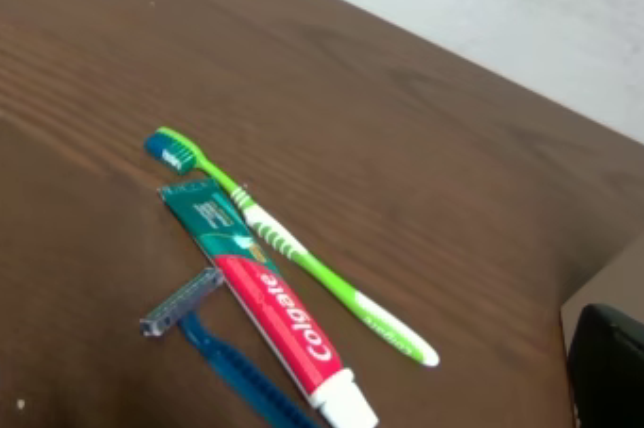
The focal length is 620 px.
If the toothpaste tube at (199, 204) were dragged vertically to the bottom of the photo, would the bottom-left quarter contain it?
yes
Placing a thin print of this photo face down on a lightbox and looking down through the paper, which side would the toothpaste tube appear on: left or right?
right
